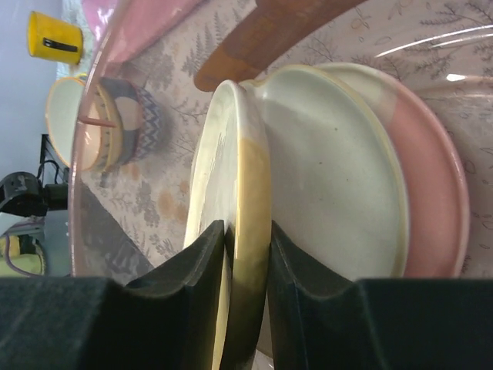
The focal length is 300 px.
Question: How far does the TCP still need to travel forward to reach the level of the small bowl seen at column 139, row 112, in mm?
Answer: 228mm

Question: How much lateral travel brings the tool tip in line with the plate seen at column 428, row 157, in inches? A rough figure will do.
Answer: right 4in

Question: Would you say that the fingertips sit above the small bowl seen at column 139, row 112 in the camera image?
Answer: no

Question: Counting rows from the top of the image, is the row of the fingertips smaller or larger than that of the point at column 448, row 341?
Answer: smaller

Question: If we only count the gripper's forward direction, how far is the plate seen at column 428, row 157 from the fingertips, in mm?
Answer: 38mm

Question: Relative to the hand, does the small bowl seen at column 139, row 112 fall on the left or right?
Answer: left

